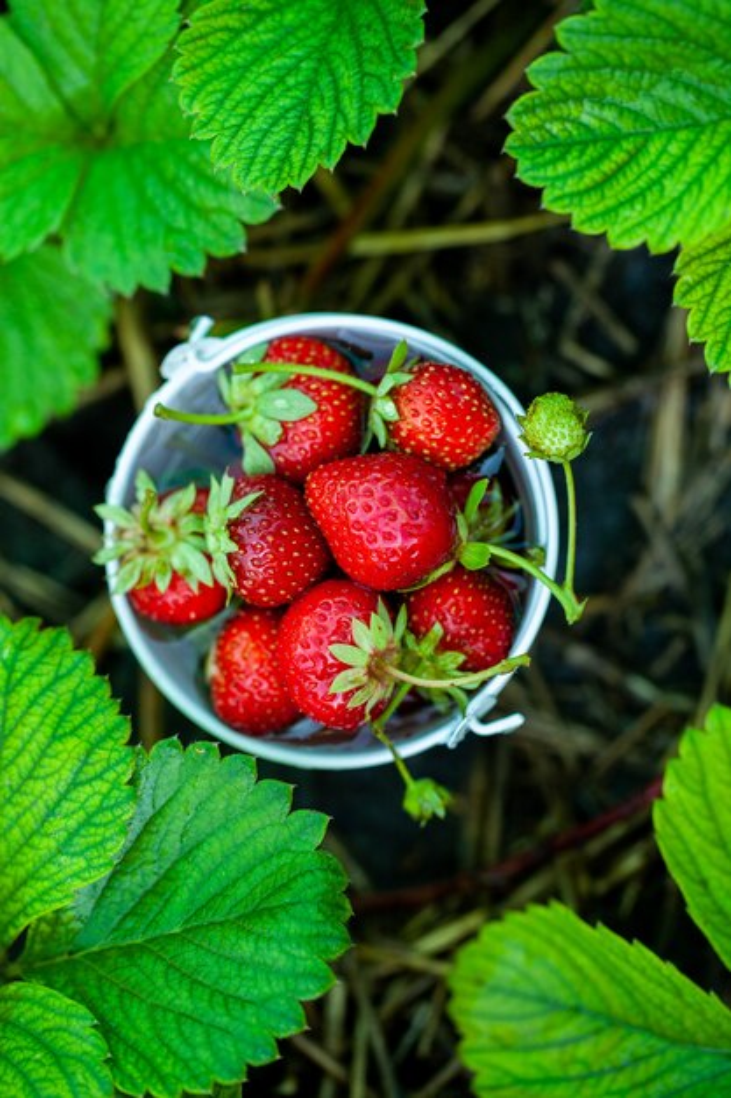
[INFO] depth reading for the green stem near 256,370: 443 mm
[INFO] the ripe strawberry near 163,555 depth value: 455 mm
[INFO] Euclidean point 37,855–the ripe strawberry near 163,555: 77 mm
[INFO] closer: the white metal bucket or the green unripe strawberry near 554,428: the green unripe strawberry
